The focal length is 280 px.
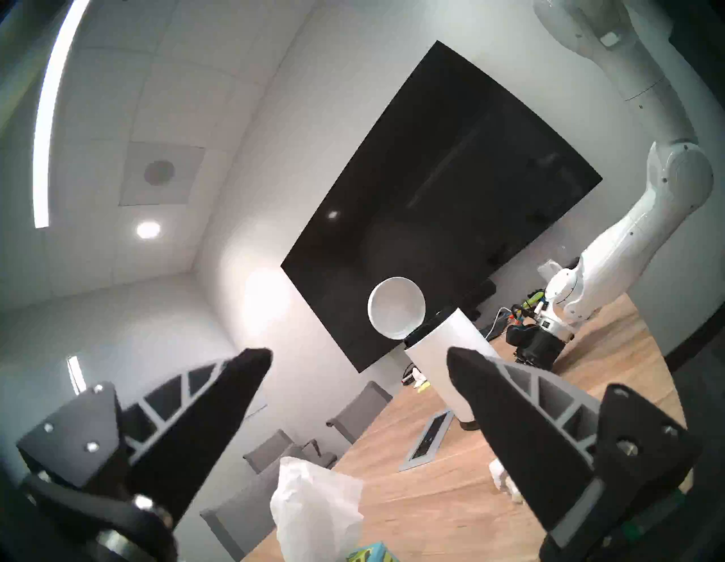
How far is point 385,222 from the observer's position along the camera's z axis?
147.1 cm

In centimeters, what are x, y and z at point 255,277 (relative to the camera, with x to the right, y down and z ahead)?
(-95.6, -1.8, 245.6)

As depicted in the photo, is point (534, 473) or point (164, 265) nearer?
point (534, 473)

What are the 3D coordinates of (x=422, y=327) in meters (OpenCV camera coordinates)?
(0.138, 0.107, 0.608)

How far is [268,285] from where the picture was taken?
2.366 metres

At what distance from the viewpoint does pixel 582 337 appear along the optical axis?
564 mm

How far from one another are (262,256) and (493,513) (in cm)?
233.5

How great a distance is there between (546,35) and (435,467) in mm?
1713

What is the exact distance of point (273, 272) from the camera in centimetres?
228.7

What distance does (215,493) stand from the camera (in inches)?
77.18

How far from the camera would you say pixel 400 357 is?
1742mm

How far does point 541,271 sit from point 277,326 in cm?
203.7

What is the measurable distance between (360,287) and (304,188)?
33.40 inches

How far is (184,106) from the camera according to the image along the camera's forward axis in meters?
1.678

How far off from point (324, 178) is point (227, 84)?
101.2 centimetres

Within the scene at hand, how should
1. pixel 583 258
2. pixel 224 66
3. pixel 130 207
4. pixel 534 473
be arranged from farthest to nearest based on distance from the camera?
1. pixel 130 207
2. pixel 224 66
3. pixel 583 258
4. pixel 534 473

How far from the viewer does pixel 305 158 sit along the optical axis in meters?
1.885

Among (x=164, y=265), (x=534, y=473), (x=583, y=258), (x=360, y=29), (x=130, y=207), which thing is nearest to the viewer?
(x=534, y=473)

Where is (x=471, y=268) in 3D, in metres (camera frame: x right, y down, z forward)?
(0.521, -0.048, 1.282)

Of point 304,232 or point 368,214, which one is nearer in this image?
point 368,214

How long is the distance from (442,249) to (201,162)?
2091 millimetres

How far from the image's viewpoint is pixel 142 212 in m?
2.118

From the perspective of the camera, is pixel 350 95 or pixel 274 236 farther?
pixel 274 236
